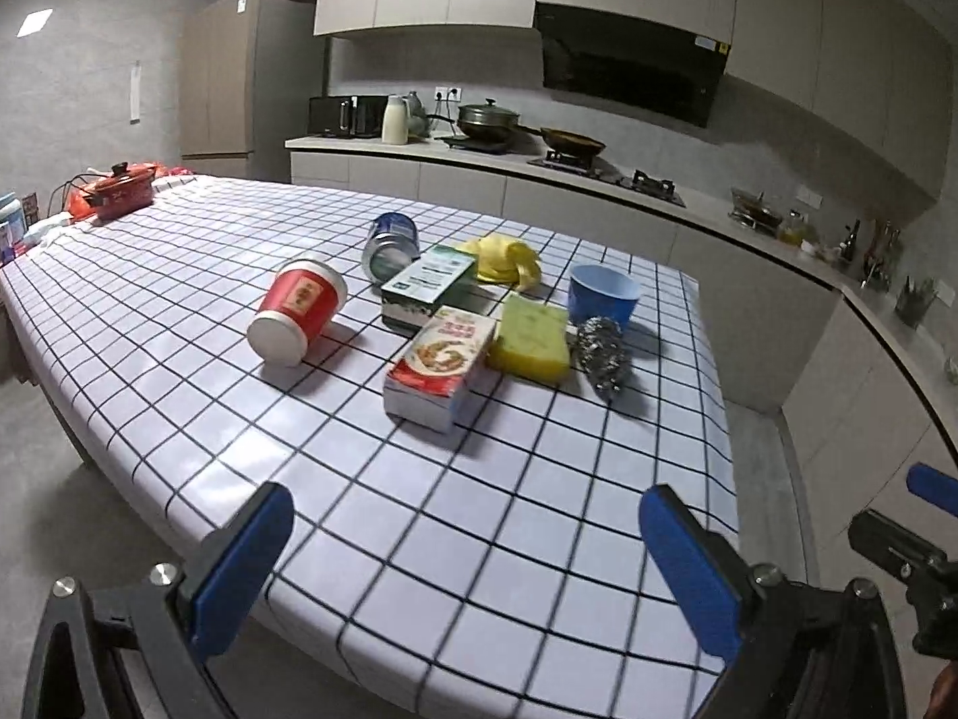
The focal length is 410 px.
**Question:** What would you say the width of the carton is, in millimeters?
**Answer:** 54

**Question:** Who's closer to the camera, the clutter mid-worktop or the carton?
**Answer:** clutter mid-worktop

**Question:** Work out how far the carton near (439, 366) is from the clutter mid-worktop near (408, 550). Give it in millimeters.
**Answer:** 129

